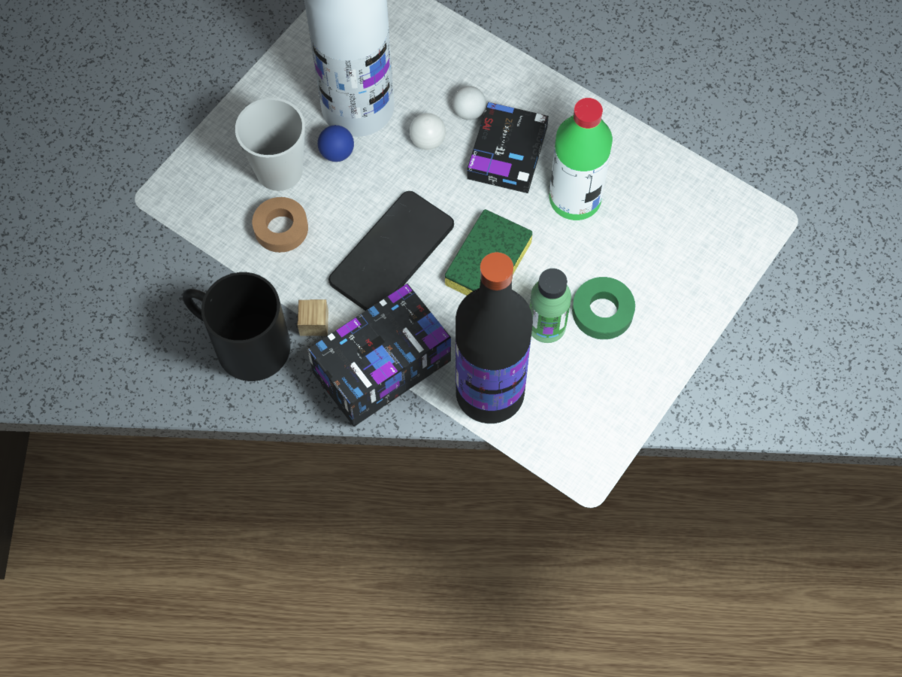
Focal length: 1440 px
What's the range from the camera to the bottle at (580,162)?
1: 1.55 metres
2: 0.79 metres
3: 3.04 metres
4: 5.97 metres
Answer: 1
Depth reading at the cube at (313,317)?
1: 2.41 metres
2: 1.58 metres
Answer: 2
how far away is the surface at (483,408) from the camera in this shot
1: 6.32 metres
2: 3.93 metres
3: 1.52 metres
4: 2.45 metres
Answer: 3
From this vantage point, how far off is the sponge at (483,243)?
1: 0.74 metres
2: 1.10 metres
3: 0.50 metres
4: 1.62 metres
Answer: 4
Could you check which is nearer to the camera, the surface at (482,572) or the box at (380,354)?
1: the box at (380,354)
2: the surface at (482,572)
Answer: 1
